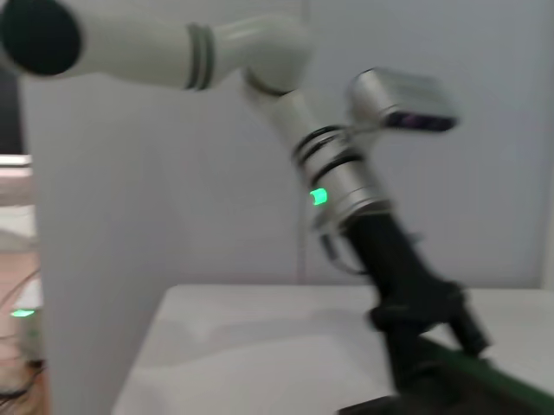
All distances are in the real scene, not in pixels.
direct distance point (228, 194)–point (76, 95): 9.1 inches.
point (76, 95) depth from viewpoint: 26.6 inches.
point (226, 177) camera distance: 28.0 inches.
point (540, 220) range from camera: 30.0 inches.
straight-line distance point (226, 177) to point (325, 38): 8.8 inches.
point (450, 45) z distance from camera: 27.6 inches.
